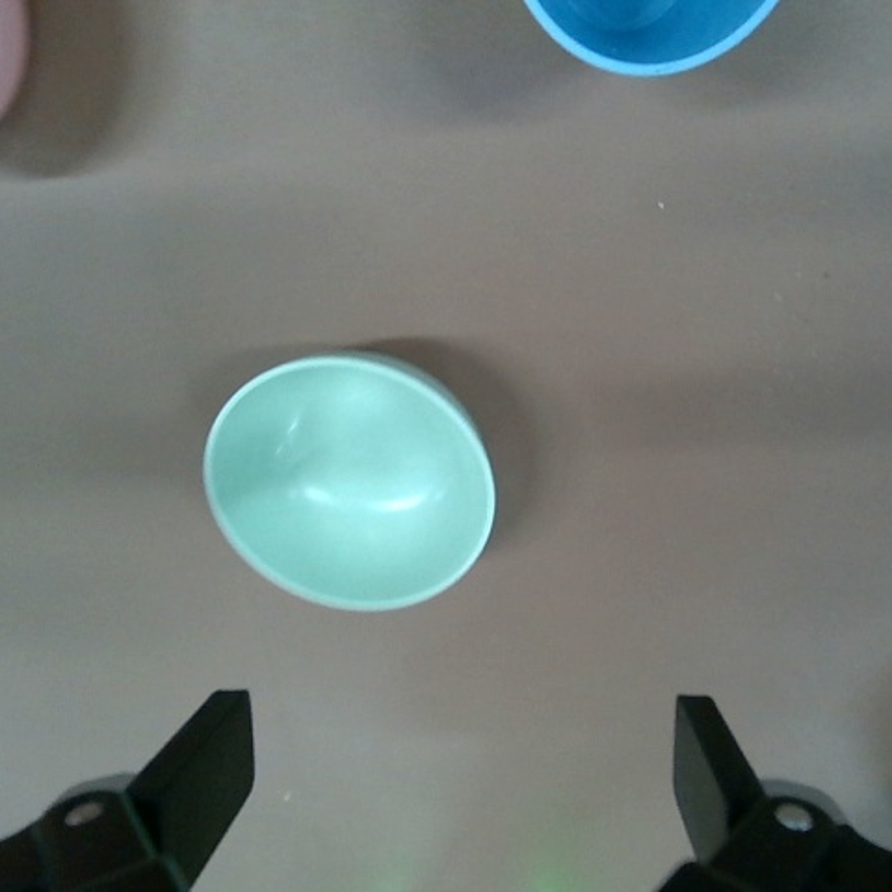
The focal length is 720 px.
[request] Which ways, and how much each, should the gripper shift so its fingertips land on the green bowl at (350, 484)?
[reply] Move 7.6 cm to the left, 1.5 cm up and 22.3 cm forward.
